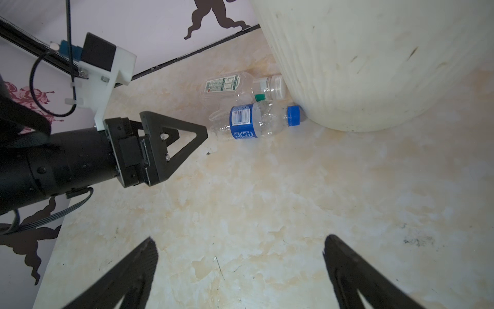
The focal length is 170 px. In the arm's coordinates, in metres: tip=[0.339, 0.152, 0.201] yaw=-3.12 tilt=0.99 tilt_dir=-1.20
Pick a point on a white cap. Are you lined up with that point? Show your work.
White cap: pixel (276, 84)
Going straight down, the gripper lands at: (298, 237)
Error right in the image ≈ 0.006 m (as if seen from straight overhead; perspective puts the point's pixel left of the landing spot)
Error up in the image ≈ 0.217 m
Image right, in the arm's axes = (cos(yaw), sin(yaw)) = (cos(-3.12), sin(-3.12)) = (-1.000, -0.022)
Image up, in the arm's axes = (-sin(yaw), cos(yaw)) = (0.022, -1.000)
Move = error right × image right + error up × image up = 0.006 × (-1.000, -0.022) + 0.217 × (0.022, -1.000) = (-0.001, -0.217) m
New position = tip + move = (0.339, 0.152) + (-0.001, -0.217) = (0.338, -0.065) m
Distance to move = √((-0.001)² + (-0.217)²) = 0.217 m
Lined up (within 0.02 m)? 0.217 ≥ 0.02, so no
